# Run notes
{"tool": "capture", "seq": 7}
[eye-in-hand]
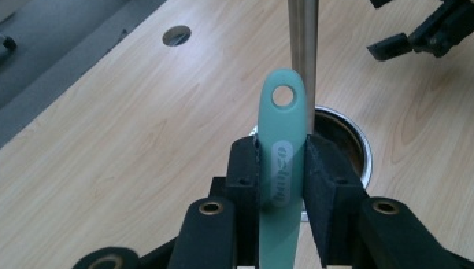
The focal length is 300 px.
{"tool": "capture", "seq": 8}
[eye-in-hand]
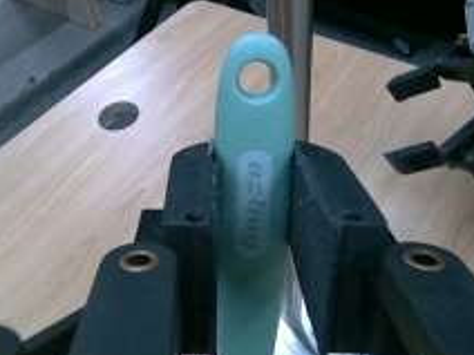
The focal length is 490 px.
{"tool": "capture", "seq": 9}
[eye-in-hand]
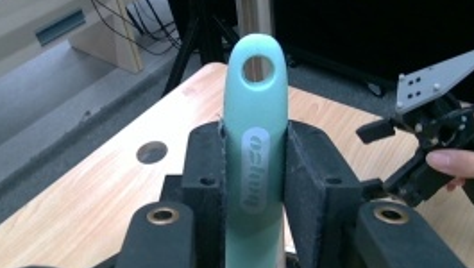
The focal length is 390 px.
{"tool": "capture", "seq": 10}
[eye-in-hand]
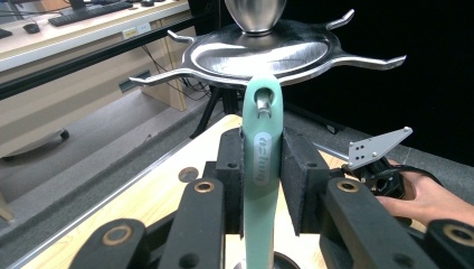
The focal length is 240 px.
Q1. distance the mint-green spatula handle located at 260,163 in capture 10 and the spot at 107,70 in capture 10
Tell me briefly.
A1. Close to 60.7 inches.

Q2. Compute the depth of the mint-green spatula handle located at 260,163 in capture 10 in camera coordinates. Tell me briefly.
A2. Looks like 4.3 inches.

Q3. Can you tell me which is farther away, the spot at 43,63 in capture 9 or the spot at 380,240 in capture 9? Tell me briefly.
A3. the spot at 43,63 in capture 9

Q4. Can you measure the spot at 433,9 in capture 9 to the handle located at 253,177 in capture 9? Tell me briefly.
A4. It's about 56.8 inches.

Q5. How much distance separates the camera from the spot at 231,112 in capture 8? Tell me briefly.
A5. 3.9 inches, roughly.

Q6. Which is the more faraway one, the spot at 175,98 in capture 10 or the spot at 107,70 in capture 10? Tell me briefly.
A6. The spot at 175,98 in capture 10 is the more distant one.

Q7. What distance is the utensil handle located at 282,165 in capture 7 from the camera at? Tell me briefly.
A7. About 4.1 inches from the camera.

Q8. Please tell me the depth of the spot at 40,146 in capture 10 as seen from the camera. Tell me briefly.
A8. It's about 69.2 inches away.

